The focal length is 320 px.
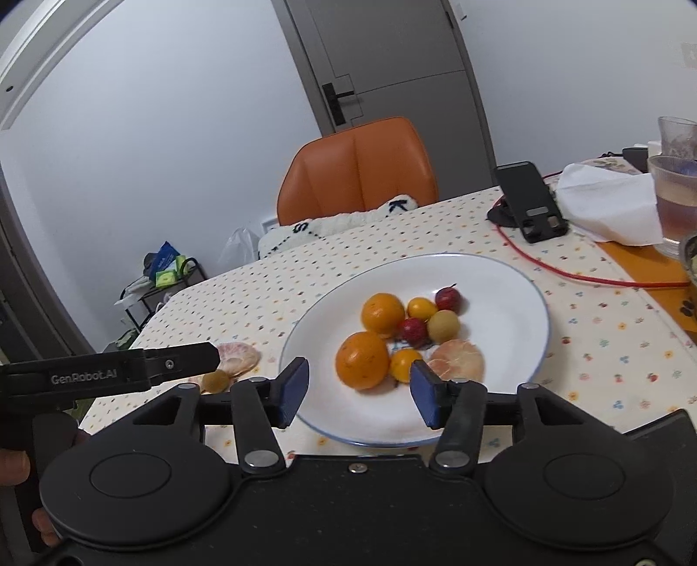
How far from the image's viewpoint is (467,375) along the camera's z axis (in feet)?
0.663

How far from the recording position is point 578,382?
0.178 m

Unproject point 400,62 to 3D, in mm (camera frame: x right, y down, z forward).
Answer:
(213, -1155, 1362)

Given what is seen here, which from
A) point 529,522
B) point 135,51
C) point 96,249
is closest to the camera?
point 529,522

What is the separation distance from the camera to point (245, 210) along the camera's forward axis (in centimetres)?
175.3

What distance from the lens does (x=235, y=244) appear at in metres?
1.582

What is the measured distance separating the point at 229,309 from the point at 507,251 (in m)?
0.382

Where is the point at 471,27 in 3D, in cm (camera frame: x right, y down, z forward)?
(54.8, -126.8, 112.9)

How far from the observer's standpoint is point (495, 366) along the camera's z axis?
210mm

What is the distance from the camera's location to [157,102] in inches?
54.41

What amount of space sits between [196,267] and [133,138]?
0.935 metres

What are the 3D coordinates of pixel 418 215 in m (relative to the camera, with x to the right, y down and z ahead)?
(0.099, -0.119, 0.521)

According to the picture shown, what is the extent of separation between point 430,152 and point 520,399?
68.89 inches

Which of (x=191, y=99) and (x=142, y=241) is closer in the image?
(x=191, y=99)

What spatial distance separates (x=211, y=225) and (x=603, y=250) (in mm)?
1916

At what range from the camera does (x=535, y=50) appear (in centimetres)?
79.6

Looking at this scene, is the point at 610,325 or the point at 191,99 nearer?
the point at 610,325

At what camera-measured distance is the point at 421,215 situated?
51.5cm

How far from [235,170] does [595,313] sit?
179.5 cm

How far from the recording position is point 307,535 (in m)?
0.039

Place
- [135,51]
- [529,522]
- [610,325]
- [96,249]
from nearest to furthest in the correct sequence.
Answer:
[529,522], [610,325], [135,51], [96,249]

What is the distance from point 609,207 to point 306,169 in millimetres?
785

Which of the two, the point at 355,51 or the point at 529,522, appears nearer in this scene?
the point at 529,522
